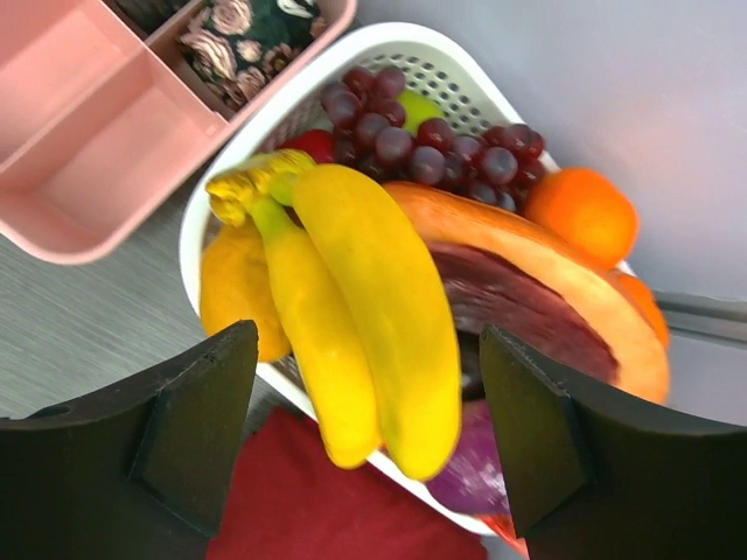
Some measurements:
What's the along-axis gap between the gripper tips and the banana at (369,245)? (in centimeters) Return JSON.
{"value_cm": 3.4}
